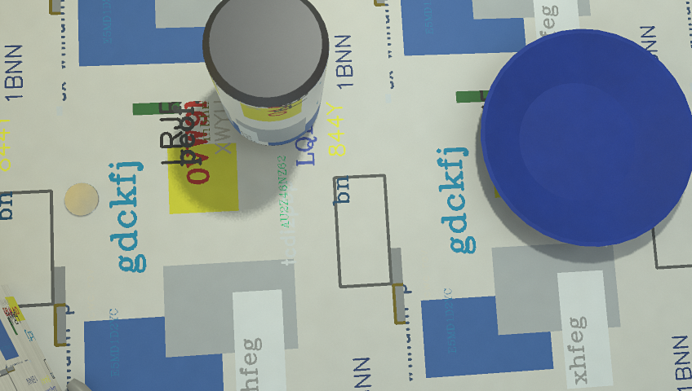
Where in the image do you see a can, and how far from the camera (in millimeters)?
[268,66], 355 millimeters

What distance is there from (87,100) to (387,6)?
0.217 metres

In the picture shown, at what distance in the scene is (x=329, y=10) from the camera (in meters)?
0.487

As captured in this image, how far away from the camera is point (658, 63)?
1.566 feet

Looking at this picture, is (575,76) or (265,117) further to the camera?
(575,76)

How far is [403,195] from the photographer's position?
0.478 m

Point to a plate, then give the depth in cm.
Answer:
[587, 138], 48.8 cm

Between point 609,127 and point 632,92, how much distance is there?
0.029 meters

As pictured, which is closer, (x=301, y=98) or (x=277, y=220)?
(x=301, y=98)

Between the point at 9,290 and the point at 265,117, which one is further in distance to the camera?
the point at 9,290

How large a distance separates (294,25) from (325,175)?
0.455 ft

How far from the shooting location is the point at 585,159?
48.6 centimetres

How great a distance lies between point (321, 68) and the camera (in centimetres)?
36.0

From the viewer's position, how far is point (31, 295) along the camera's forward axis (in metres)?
0.452

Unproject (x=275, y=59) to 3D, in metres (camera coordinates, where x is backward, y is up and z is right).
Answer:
(-0.356, 0.070, -0.036)

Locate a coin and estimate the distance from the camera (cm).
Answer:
(82, 199), 45.8 cm

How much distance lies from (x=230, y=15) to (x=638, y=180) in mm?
304

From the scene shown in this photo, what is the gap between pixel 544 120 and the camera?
0.487m

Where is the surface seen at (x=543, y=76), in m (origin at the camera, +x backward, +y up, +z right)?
(-0.485, 0.083, 0.138)

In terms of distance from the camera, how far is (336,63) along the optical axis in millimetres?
484
